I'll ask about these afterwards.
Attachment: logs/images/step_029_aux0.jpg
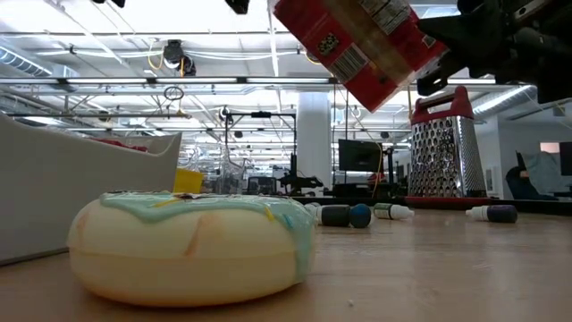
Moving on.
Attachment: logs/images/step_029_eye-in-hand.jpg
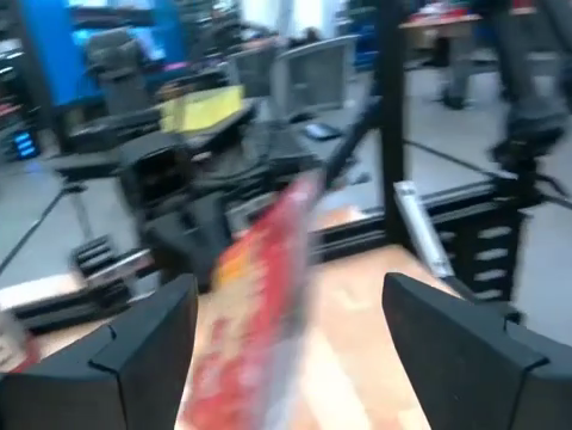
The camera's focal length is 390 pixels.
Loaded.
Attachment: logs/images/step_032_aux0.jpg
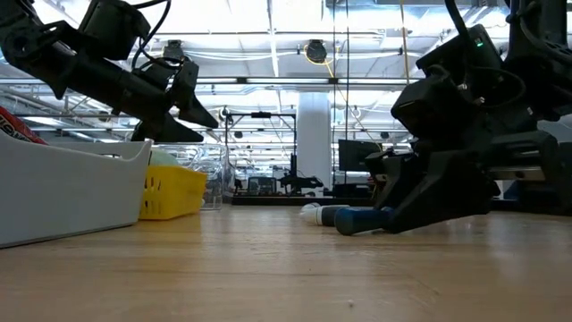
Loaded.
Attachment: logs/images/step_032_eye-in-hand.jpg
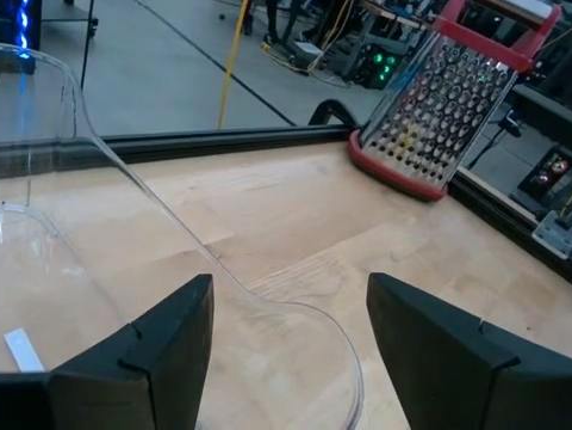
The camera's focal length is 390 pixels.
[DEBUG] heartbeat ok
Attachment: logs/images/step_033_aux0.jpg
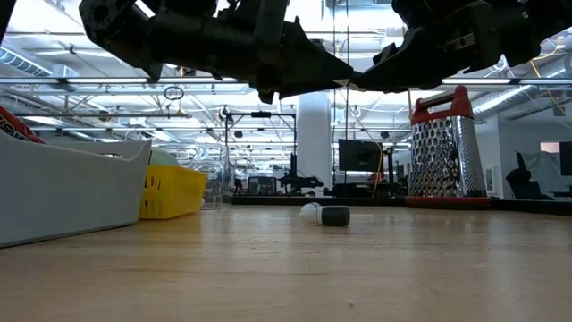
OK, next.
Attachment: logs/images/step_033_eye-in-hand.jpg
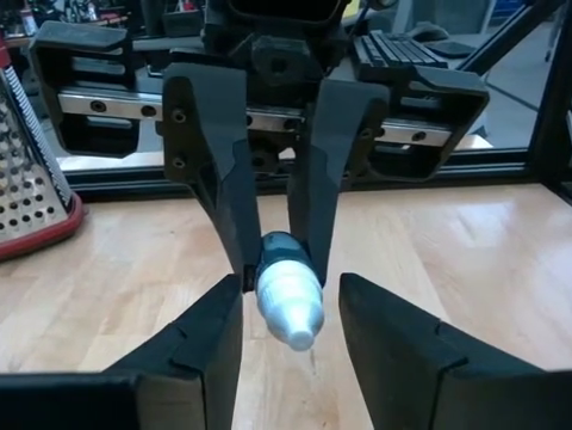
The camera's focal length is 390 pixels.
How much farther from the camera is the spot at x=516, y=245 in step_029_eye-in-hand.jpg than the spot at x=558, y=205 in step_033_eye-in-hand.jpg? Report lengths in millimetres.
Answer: 256 millimeters.
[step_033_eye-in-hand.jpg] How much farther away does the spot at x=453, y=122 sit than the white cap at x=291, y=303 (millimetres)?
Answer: 88 millimeters.
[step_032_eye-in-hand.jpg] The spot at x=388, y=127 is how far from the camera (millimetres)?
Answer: 522 millimeters.
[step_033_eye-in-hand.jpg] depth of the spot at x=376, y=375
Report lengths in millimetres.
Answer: 83 millimeters.
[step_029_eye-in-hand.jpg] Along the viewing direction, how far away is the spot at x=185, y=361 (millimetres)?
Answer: 90 millimeters.
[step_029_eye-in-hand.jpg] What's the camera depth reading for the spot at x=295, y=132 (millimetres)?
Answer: 1004 millimeters.
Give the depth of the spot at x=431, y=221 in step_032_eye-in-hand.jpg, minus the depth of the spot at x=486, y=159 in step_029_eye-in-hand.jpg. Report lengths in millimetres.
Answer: -2753 millimeters.
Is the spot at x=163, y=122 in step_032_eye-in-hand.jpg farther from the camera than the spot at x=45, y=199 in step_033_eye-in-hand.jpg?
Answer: Yes.
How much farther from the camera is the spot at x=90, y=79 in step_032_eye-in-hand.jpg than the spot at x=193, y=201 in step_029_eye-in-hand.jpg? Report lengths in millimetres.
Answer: 1927 millimeters.
